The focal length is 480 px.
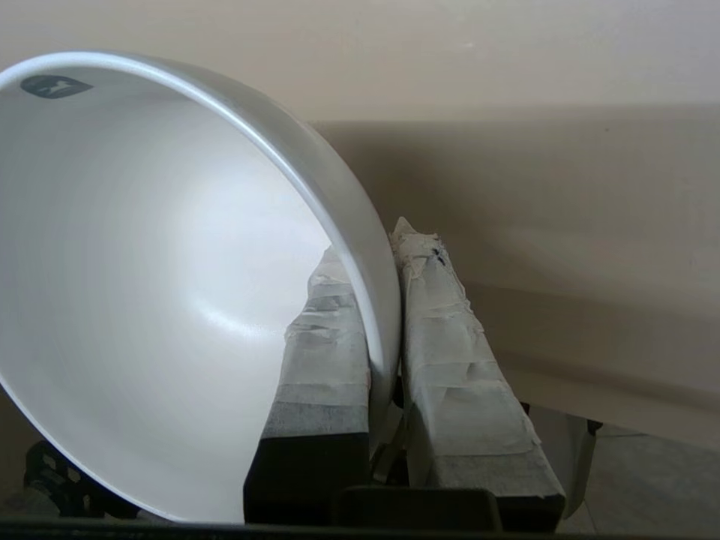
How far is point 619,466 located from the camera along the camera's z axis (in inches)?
49.18

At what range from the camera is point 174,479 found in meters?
0.147

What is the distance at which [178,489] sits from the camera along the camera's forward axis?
0.145 meters

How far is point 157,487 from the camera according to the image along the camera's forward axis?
5.71 inches

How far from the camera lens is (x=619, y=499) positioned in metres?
1.276

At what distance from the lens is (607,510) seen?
4.263 feet
